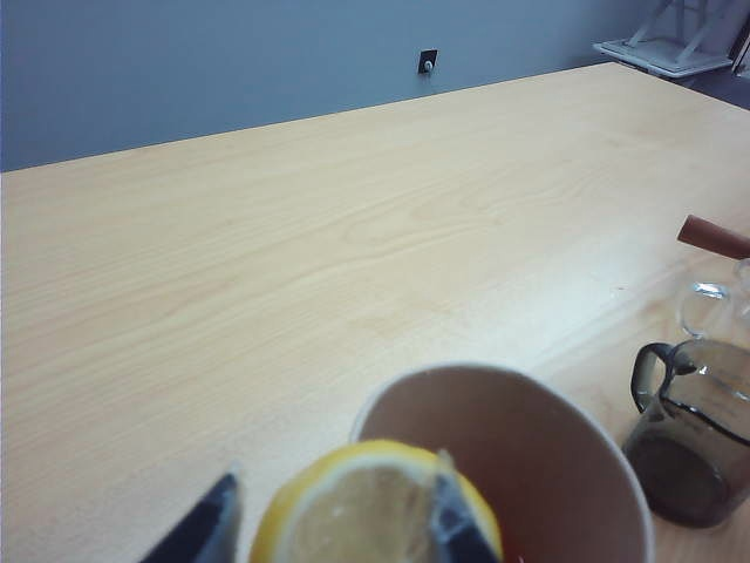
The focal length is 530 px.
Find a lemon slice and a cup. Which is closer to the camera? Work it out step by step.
Lemon slice: at (358, 507), depth ≈ 10.8 cm
Cup: at (686, 448), depth ≈ 21.7 cm
Compare the depths: 10.8 < 21.7
Closer to the camera: lemon slice
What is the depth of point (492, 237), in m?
0.402
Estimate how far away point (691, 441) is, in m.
0.212
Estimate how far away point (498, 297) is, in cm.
34.5
